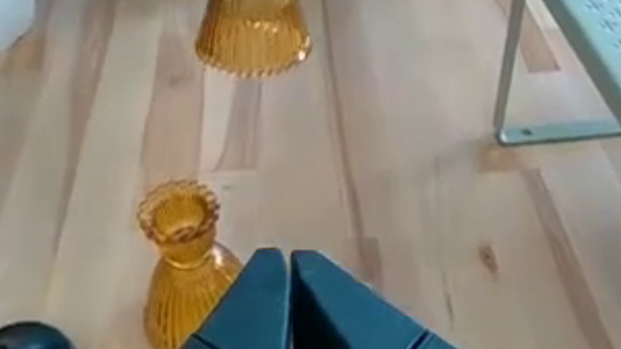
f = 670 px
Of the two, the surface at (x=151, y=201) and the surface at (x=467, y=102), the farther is the surface at (x=467, y=102).
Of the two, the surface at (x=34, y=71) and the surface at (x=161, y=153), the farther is the surface at (x=34, y=71).
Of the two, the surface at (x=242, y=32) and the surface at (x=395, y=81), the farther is the surface at (x=395, y=81).
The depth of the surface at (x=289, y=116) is forty-nine centimetres.
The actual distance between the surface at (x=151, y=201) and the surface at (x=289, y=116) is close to nineteen centimetres.
